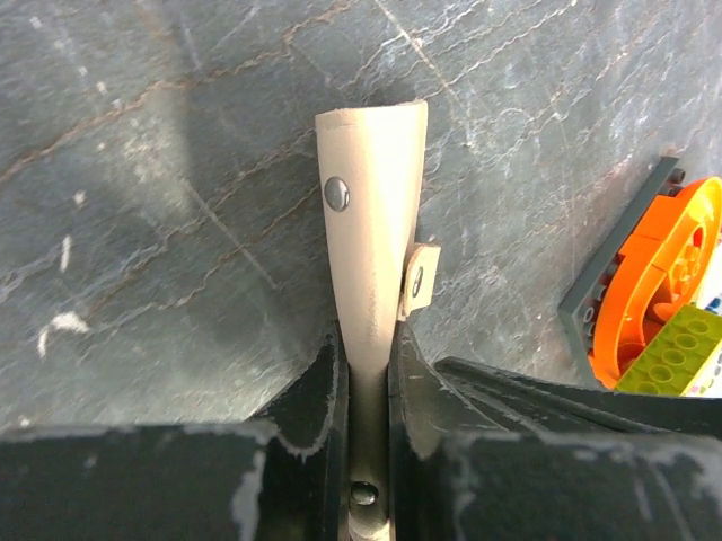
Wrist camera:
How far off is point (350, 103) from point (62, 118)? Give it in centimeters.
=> 7.5
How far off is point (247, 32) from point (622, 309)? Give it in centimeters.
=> 24.0
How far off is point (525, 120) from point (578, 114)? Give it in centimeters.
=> 4.2
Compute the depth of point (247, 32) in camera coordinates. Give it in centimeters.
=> 12.1
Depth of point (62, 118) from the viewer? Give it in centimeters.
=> 10.4
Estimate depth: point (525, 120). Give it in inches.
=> 7.9
